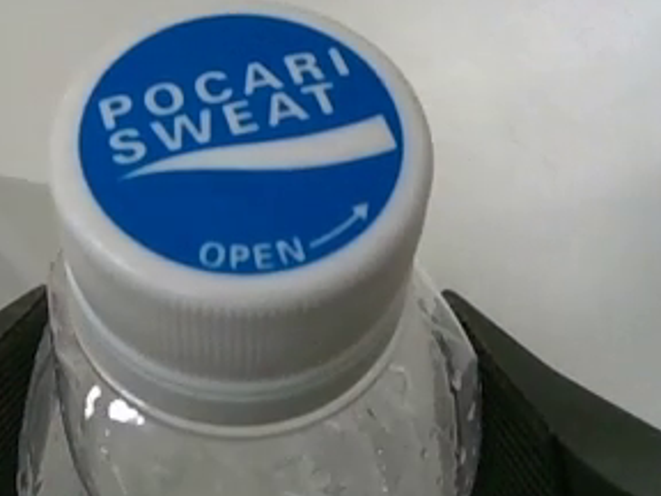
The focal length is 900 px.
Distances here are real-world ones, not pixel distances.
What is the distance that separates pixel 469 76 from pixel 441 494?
40.3cm

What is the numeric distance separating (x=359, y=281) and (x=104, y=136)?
0.029m

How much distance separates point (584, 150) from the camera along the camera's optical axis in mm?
473

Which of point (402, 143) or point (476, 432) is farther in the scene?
point (476, 432)

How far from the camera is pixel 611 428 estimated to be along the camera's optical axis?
0.305 ft

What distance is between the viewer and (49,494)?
4.45 inches

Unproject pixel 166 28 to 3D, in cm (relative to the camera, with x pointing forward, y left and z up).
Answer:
(9.7, 1.8, 2.4)

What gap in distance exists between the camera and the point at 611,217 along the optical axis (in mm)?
469

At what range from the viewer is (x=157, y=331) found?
0.084 m

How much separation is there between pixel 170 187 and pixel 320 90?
0.019 metres

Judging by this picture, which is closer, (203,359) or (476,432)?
(203,359)

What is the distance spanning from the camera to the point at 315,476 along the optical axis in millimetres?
102

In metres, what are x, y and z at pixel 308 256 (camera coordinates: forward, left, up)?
(0.080, 0.002, -0.001)

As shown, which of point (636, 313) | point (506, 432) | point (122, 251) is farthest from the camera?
point (636, 313)

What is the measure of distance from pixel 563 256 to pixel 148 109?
41.6 cm

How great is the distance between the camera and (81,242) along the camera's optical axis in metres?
0.082

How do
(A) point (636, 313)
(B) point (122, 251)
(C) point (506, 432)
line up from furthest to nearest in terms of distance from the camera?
(A) point (636, 313), (C) point (506, 432), (B) point (122, 251)

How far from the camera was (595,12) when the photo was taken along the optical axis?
0.467 meters

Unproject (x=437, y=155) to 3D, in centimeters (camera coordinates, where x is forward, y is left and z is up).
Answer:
(50.6, -5.9, 5.2)

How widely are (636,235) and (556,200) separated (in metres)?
0.044

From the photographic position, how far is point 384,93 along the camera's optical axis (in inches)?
3.64
